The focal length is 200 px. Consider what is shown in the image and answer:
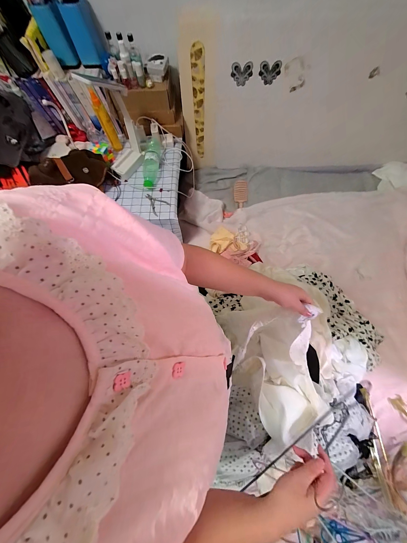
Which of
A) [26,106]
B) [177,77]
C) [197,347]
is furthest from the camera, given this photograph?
[177,77]

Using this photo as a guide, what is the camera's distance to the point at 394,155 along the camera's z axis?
1.021 metres

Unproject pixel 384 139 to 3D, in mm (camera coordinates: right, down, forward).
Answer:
(878, -638, 966)

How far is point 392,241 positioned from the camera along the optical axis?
930mm

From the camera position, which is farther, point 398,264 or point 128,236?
point 398,264

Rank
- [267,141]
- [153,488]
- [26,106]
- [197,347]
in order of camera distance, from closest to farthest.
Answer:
1. [153,488]
2. [197,347]
3. [26,106]
4. [267,141]

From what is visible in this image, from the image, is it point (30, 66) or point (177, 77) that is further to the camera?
point (177, 77)

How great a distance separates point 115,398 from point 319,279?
887 mm

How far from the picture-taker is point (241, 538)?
0.274m

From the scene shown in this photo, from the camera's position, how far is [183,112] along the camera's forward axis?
1.117 meters

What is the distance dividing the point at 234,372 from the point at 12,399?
57.0 cm

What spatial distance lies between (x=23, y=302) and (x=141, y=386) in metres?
0.119

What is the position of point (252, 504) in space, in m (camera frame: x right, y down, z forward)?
(0.073, 0.349, 0.299)

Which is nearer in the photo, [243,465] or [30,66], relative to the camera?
[243,465]

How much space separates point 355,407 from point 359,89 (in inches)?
45.43

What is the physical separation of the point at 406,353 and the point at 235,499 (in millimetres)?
926

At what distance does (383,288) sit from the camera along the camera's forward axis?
2.935 ft

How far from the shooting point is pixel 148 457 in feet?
0.573

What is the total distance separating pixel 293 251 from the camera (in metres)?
0.989

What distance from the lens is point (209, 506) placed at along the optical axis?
305 millimetres

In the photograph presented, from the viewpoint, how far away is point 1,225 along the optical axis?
14.2 centimetres

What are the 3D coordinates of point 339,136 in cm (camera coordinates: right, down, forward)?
(66.3, -65.8, 97.6)

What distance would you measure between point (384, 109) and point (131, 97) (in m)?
1.058
